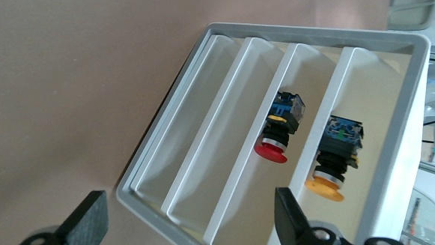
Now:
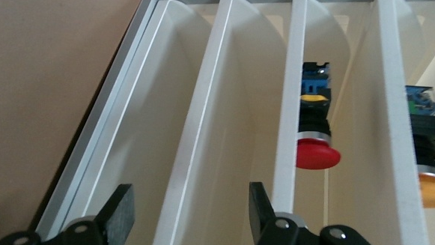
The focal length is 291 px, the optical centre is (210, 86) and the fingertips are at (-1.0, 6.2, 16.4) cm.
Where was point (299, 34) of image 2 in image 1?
[281, 72]
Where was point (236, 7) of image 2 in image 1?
[255, 45]
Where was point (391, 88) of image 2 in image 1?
[317, 121]
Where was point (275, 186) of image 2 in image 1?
[235, 167]
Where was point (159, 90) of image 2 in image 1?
[207, 93]
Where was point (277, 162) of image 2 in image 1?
[240, 154]
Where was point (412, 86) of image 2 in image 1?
[348, 119]
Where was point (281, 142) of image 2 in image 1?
[246, 142]
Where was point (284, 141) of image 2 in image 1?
[247, 142]
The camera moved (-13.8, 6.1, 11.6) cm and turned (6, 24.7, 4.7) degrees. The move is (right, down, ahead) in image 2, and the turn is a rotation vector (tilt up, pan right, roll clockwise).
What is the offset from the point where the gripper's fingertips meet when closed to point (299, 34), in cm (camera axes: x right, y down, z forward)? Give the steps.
Match in image 1: (281, 72)
Lens distortion: small
Without the rotation = (281, 72) rotated by (-6, -24.7, -4.7) degrees = (153, 102)
Parallax in x = 153 - 299 = -146 px
Pixels from centre = 153 - 210 = -57 px
Depth = (focal length * move right - pixels from centre * move ahead) / parallax = (291 * (-13.8) - (-57) * 11.6) / (-146) = (-4015.8 - (-661.2)) / (-146) = -3354.6 / (-146) = 23.0 cm
Right of the camera = (x - centre x) * depth / focal length = (299 - 210) * 23.0 / 291 = 7.0 cm
Down from the camera = (y - centre y) * depth / focal length = (34 - 86) * 23.0 / 291 = -4.1 cm
From the fingertips = (right, down, depth) - fingertips = (7.0, -4.1, 23.0) - (-1.0, 6.2, 16.4) = (8.0, -10.3, 6.6) cm
Between the fingers? no
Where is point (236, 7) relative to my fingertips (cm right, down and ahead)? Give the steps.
Match in image 1: (255, 45)
Lens distortion: small
Without the rotation = (255, 45) rotated by (-6, -24.7, -4.7) degrees = (125, 77)
Parallax in x = 125 - 236 = -111 px
Pixels from centre = 125 - 210 = -85 px
Depth = (focal length * move right - pixels from centre * move ahead) / parallax = (291 * (-13.8) - (-85) * 11.6) / (-111) = (-4015.8 - (-986)) / (-111) = -3029.8 / (-111) = 27.3 cm
Right of the camera = (x - centre x) * depth / focal length = (236 - 210) * 27.3 / 291 = 2.4 cm
Down from the camera = (y - centre y) * depth / focal length = (7 - 86) * 27.3 / 291 = -7.4 cm
From the fingertips = (right, down, depth) - fingertips = (2.4, -7.4, 27.3) - (-1.0, 6.2, 16.4) = (3.4, -13.6, 10.9) cm
Between the fingers? no
